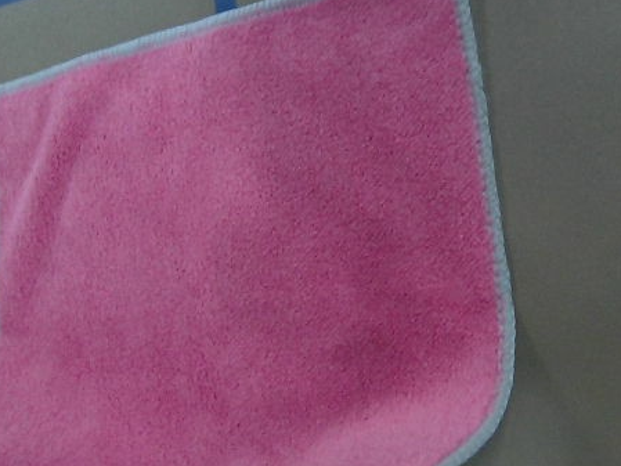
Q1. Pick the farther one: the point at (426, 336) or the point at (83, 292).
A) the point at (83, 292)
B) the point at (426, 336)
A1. A)

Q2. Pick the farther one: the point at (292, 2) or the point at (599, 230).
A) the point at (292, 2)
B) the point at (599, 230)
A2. A)

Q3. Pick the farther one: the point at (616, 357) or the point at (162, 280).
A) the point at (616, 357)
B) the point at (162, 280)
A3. B)

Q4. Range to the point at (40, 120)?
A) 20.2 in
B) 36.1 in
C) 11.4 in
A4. C)

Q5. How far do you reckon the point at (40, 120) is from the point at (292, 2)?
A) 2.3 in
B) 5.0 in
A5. B)

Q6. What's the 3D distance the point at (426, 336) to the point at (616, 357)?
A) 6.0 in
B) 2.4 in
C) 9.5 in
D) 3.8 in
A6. B)

